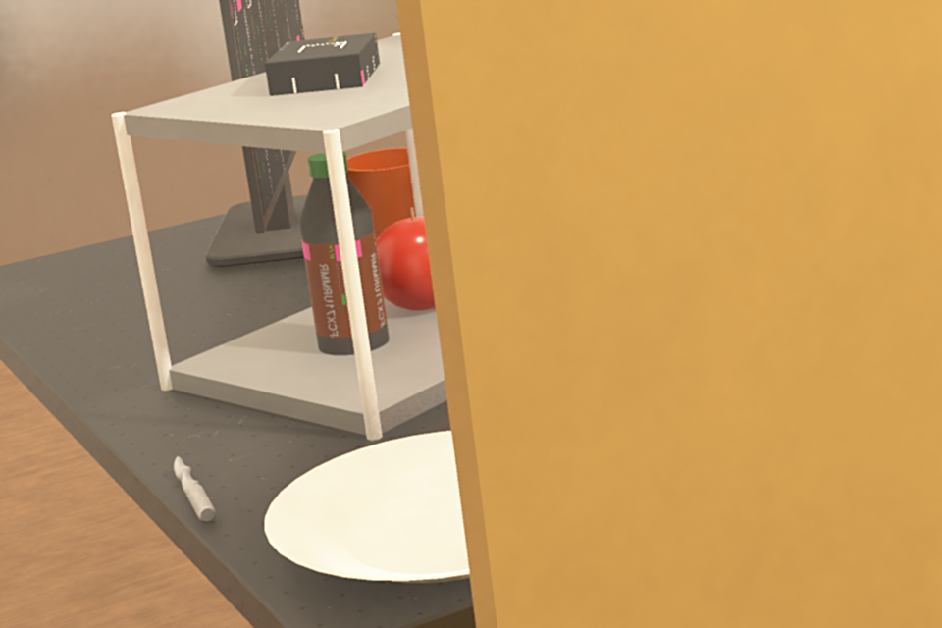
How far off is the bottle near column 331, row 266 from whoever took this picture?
4.4 ft
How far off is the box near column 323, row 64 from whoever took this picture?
4.3 ft
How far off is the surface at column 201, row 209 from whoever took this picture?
15.2 ft
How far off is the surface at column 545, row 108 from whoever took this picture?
2.1 ft
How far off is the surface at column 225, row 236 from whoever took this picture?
5.8 ft
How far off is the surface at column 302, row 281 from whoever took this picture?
5.4 ft
